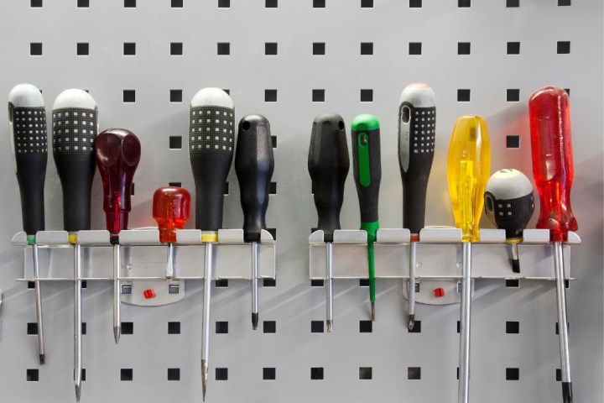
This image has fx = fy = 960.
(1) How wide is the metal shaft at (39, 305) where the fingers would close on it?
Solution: 0.4 cm
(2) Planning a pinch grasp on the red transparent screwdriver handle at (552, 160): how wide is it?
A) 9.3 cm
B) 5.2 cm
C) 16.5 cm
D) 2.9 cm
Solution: D
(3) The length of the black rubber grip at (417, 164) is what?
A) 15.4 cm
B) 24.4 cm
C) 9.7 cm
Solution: C
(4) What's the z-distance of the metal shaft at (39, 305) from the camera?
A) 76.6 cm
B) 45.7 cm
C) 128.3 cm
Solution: A
